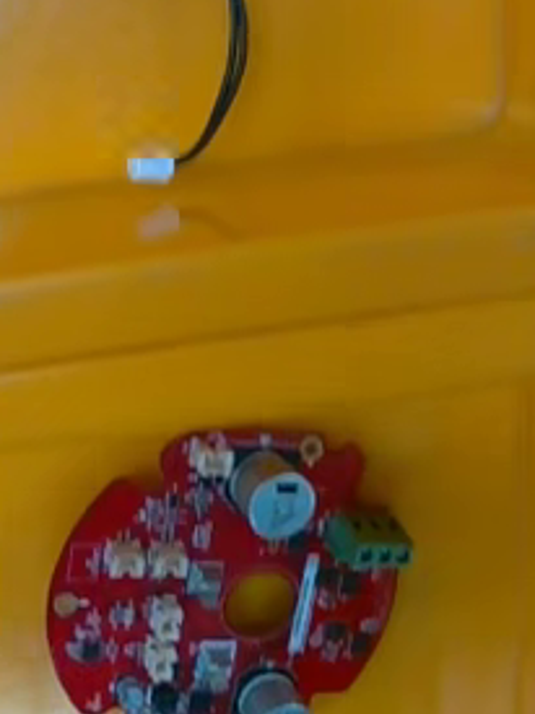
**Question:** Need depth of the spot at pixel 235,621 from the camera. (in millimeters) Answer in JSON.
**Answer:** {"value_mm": 257}

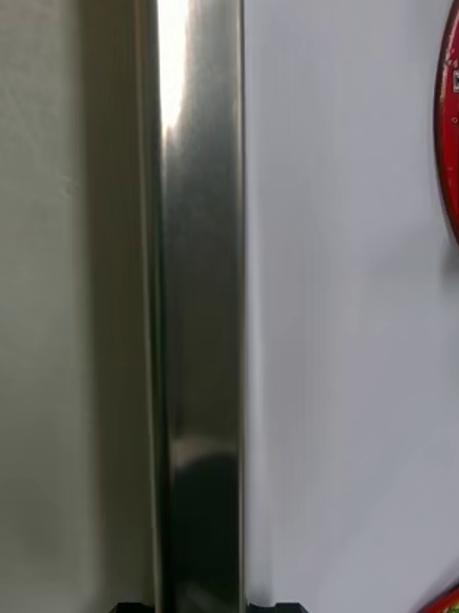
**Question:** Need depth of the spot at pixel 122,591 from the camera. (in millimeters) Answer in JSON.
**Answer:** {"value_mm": 107}

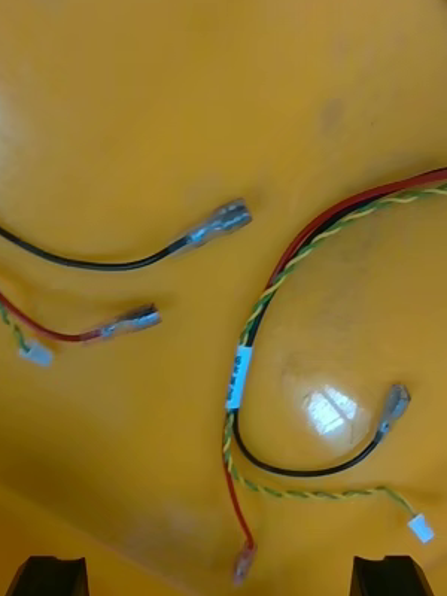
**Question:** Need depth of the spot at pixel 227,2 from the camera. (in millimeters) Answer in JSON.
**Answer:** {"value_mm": 127}

